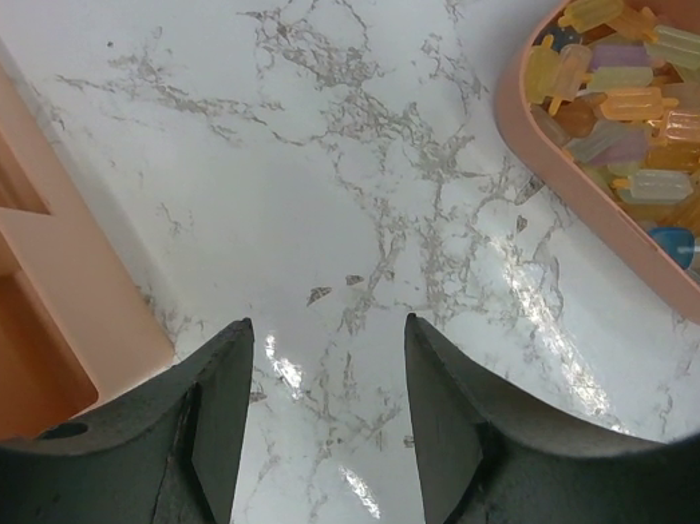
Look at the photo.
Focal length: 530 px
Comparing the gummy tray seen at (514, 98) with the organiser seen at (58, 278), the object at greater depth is the gummy tray.
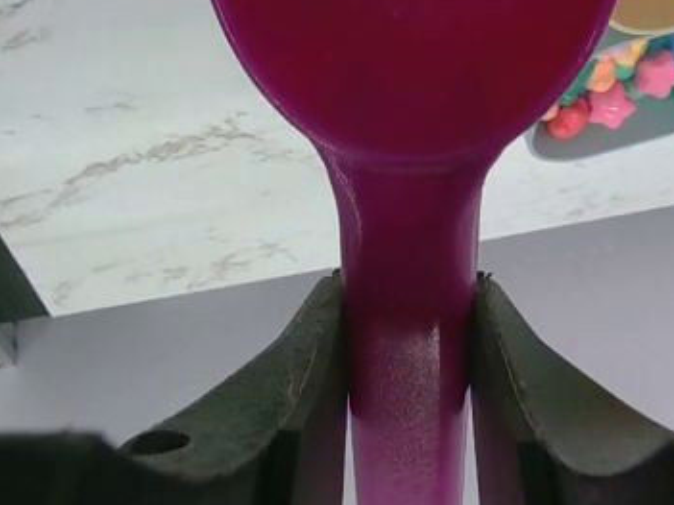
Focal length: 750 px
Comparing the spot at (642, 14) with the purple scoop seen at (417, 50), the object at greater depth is the spot at (642, 14).
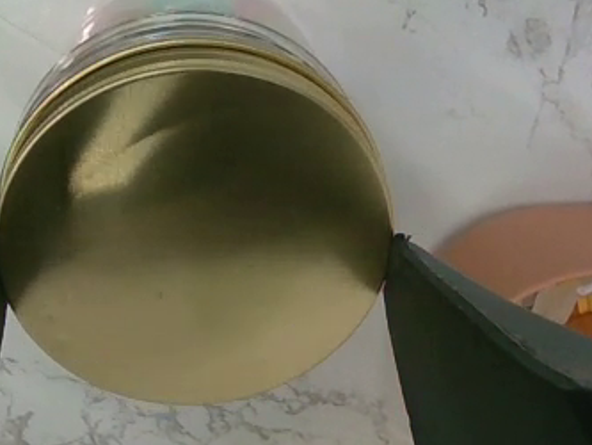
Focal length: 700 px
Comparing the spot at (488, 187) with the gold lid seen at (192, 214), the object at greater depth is the spot at (488, 187).
